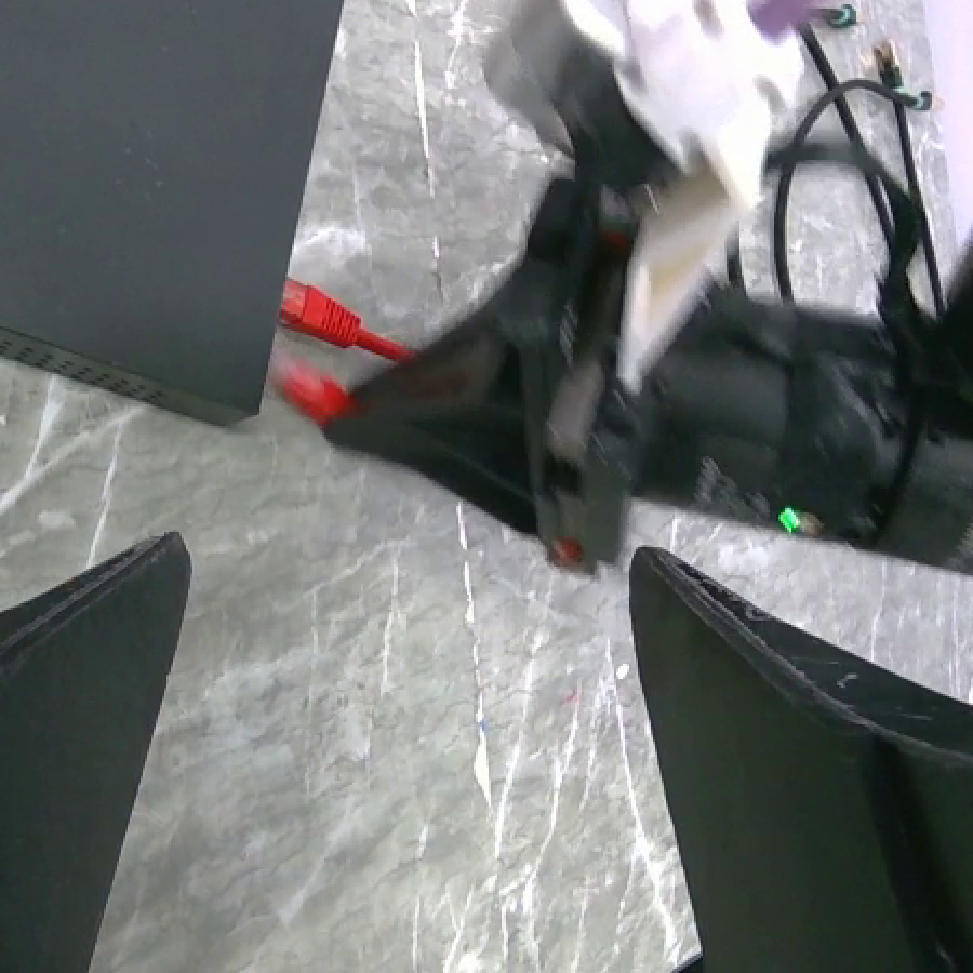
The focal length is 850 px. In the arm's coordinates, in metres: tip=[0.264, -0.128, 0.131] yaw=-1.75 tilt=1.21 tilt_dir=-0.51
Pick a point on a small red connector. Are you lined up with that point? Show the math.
Small red connector: pixel (308, 312)
Where the gripper would land if lowered straight down: (143, 587)
Offset right in the image ≈ 0.037 m
Offset up in the image ≈ 0.087 m
Image right, in the arm's axes = (cos(yaw), sin(yaw)) = (cos(-1.75), sin(-1.75)) = (-0.178, -0.984)
Image up, in the arm's axes = (-sin(yaw), cos(yaw)) = (0.984, -0.178)
Move = offset right · image right + offset up · image up = 0.037 · (-0.178, -0.984) + 0.087 · (0.984, -0.178) = (0.079, -0.052) m
Goal = tip + move = (0.264, -0.128) + (0.079, -0.052) = (0.343, -0.180) m
Length of the move = √(0.079² + (-0.052)²) = 0.095 m
Lined up (within 0.02 m)? 0.095 ≥ 0.02, so no
